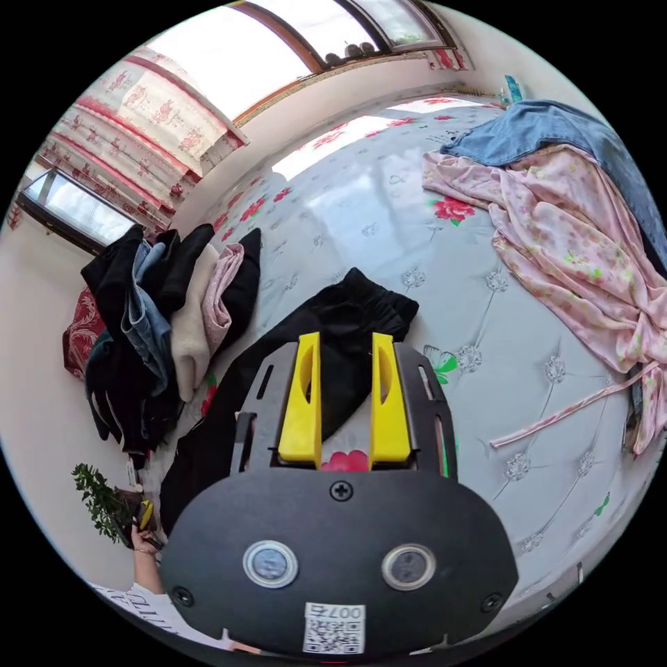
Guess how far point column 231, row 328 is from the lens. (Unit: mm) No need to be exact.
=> 377 mm
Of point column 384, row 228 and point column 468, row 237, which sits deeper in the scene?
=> point column 384, row 228
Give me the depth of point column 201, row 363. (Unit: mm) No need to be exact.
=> 339 mm
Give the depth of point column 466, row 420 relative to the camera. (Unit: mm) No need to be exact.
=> 177 mm
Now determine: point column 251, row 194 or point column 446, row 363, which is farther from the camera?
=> point column 251, row 194
